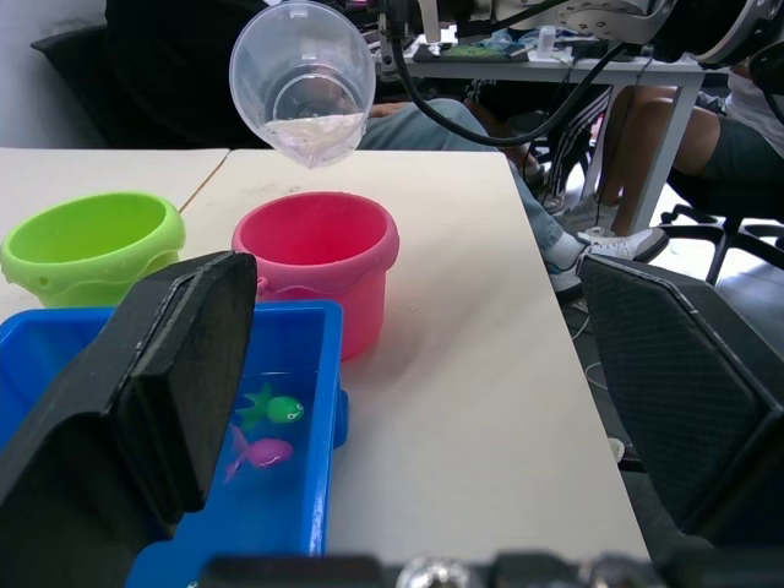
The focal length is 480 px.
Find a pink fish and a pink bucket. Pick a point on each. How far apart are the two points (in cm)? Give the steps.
Pink fish: at (265, 452), depth ≈ 25.2 cm
Pink bucket: at (327, 245), depth ≈ 35.8 cm
Gap in the image plane ≈ 12.1 cm
Depth gap = 35.8 - 25.2 = 10.6 cm
Straight-line distance = √(gap in the image plane² + depth gap²) = √(12.1² + 10.6²) = 16.1 cm
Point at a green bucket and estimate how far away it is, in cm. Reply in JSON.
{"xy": [61, 270], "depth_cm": 28.2}
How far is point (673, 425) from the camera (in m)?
0.070
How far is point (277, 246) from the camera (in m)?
0.341
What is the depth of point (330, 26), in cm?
30.6
